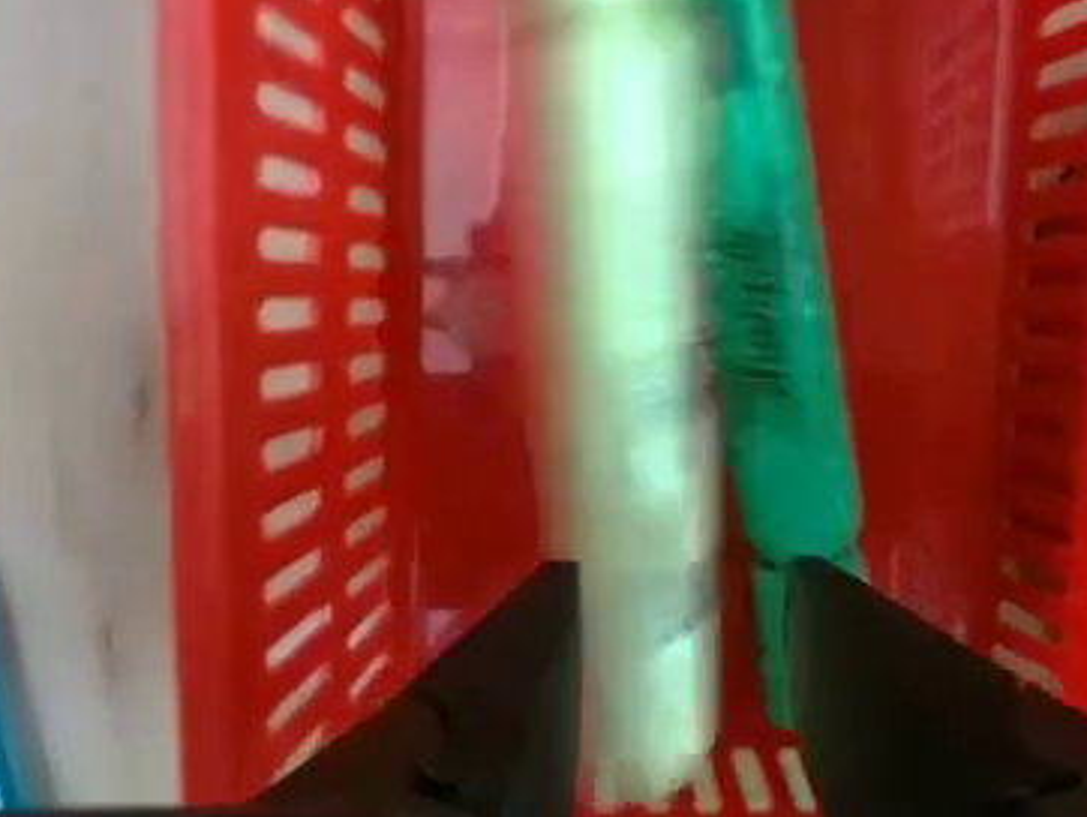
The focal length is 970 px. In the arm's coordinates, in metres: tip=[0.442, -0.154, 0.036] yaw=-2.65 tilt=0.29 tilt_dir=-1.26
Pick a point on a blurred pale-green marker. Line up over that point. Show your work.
Blurred pale-green marker: pixel (629, 340)
Going straight down, the gripper lands at: (685, 575)
Offset right in the image: about -0.007 m
Offset up in the image: about 0.027 m
Image right, in the arm's axes = (cos(yaw), sin(yaw)) = (cos(-2.65), sin(-2.65)) = (-0.882, -0.472)
Image up, in the arm's axes = (-sin(yaw), cos(yaw)) = (0.472, -0.882)
Move = offset right * image right + offset up * image up = -0.007 * (-0.882, -0.472) + 0.027 * (0.472, -0.882) = (0.019, -0.021) m
Goal = tip + move = (0.442, -0.154) + (0.019, -0.021) = (0.461, -0.175) m
Length of the move = sqrt(0.019^2 + (-0.021)^2) = 0.028 m
Already lined up (within 0.02 m)? 0.028 >= 0.02, so no
